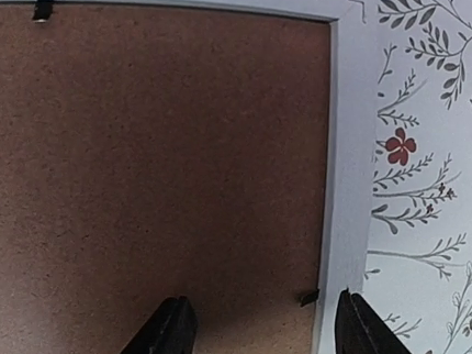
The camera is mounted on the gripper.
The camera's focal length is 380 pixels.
Please estimate how far the small black clip at (42, 9) lies ahead of the gripper tips along its pointing axis. [m] 0.019
Give the horizontal offset in the image from the fingertips to the small black clip at (42, 9). [m] 0.053 left
Is the small black clip at (42, 9) higher or lower than the gripper's aim point in the wrist camera, and by what distance in m? 0.079 up
